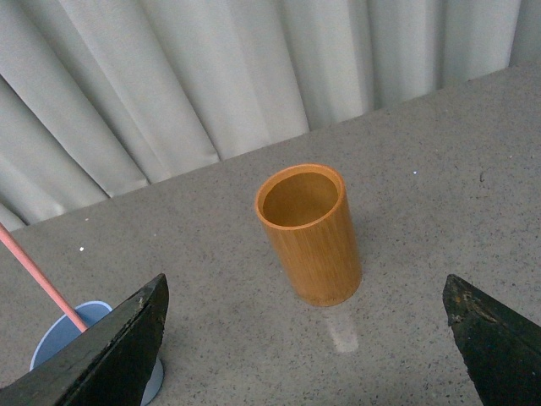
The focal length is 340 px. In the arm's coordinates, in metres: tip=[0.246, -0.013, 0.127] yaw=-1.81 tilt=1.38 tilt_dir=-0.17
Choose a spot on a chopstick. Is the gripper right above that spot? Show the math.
Chopstick: pixel (37, 274)
Going straight down, the gripper lands: below the image
Offset right in the image ≈ -0.251 m
Offset up in the image ≈ 0.118 m
Image right, in the arm's axes = (cos(yaw), sin(yaw)) = (cos(-1.81), sin(-1.81)) = (-0.237, -0.972)
Image up, in the arm's axes = (-sin(yaw), cos(yaw)) = (0.972, -0.237)
Move = offset right * image right + offset up * image up = -0.251 * (-0.237, -0.972) + 0.118 * (0.972, -0.237) = (0.174, 0.216) m
New position = tip + move = (0.246, -0.013) + (0.174, 0.216) = (0.420, 0.203) m
Length of the move = sqrt(0.174^2 + 0.216^2) = 0.277 m
Lined up (within 0.02 m)? 0.277 >= 0.02, so no
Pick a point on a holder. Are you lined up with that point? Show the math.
Holder: pixel (309, 237)
Going straight down, the gripper lands: below the image
Offset right in the image ≈ -0.016 m
Offset up in the image ≈ 0.134 m
Image right, in the arm's axes = (cos(yaw), sin(yaw)) = (cos(-1.81), sin(-1.81)) = (-0.237, -0.972)
Image up, in the arm's axes = (-sin(yaw), cos(yaw)) = (0.972, -0.237)
Move = offset right * image right + offset up * image up = -0.016 * (-0.237, -0.972) + 0.134 * (0.972, -0.237) = (0.134, -0.016) m
New position = tip + move = (0.246, -0.013) + (0.134, -0.016) = (0.380, -0.029) m
Length of the move = sqrt(0.134^2 + (-0.016)^2) = 0.135 m
Lined up (within 0.02 m)? 0.135 >= 0.02, so no
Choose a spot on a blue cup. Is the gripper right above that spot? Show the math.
Blue cup: pixel (57, 340)
Going straight down, the gripper lands: below the image
Offset right in the image ≈ -0.256 m
Offset up in the image ≈ 0.084 m
Image right, in the arm's axes = (cos(yaw), sin(yaw)) = (cos(-1.81), sin(-1.81)) = (-0.237, -0.972)
Image up, in the arm's axes = (-sin(yaw), cos(yaw)) = (0.972, -0.237)
Move = offset right * image right + offset up * image up = -0.256 * (-0.237, -0.972) + 0.084 * (0.972, -0.237) = (0.142, 0.229) m
New position = tip + move = (0.246, -0.013) + (0.142, 0.229) = (0.388, 0.216) m
Length of the move = sqrt(0.142^2 + 0.229^2) = 0.269 m
Lined up (within 0.02 m)? 0.269 >= 0.02, so no
